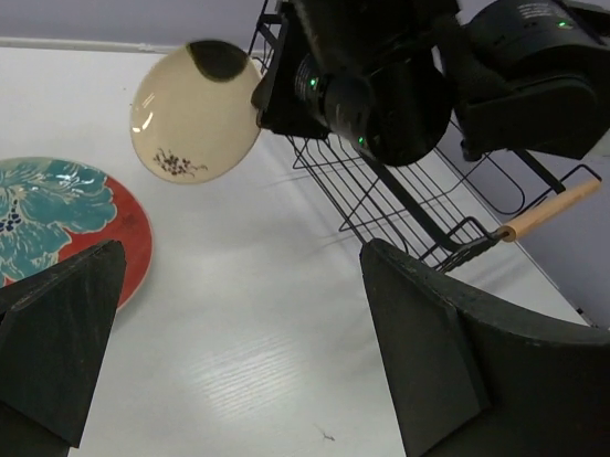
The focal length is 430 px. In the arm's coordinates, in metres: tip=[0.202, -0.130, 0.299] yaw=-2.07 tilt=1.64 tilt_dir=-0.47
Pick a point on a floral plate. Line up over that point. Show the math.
Floral plate: pixel (4, 220)
Spot straight below the gripper: (128, 451)
Error right in the image ≈ -0.161 m
Error up in the image ≈ 0.189 m
Image right, in the arm's axes = (cos(yaw), sin(yaw)) = (cos(-2.07), sin(-2.07)) = (-0.479, -0.878)
Image up, in the arm's axes = (-sin(yaw), cos(yaw)) = (0.878, -0.479)
Move = error right × image right + error up × image up = -0.161 × (-0.479, -0.878) + 0.189 × (0.878, -0.479) = (0.243, 0.051) m
Target = tip + move = (0.202, -0.130) + (0.243, 0.051) = (0.445, -0.079) m
Length of the move = √(0.243² + 0.051²) = 0.248 m
Lined up to begin with (within 0.02 m)? 0.248 ≥ 0.02, so no
